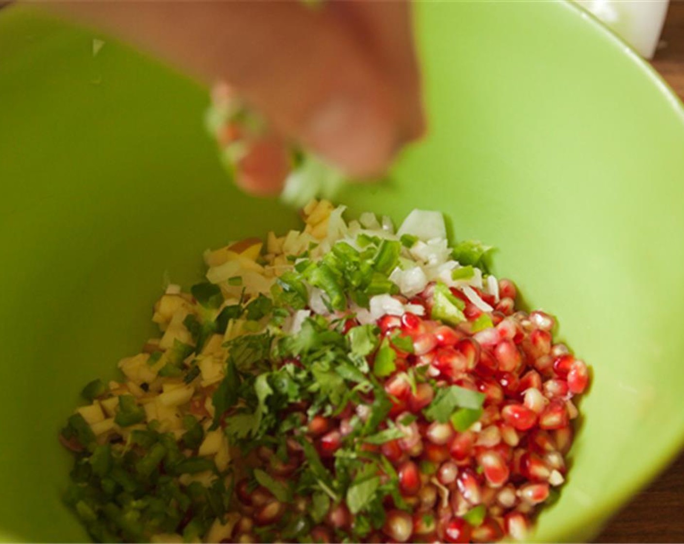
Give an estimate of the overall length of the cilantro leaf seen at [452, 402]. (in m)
0.016 m

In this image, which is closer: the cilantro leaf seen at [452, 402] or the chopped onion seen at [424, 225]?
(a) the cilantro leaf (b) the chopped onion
a

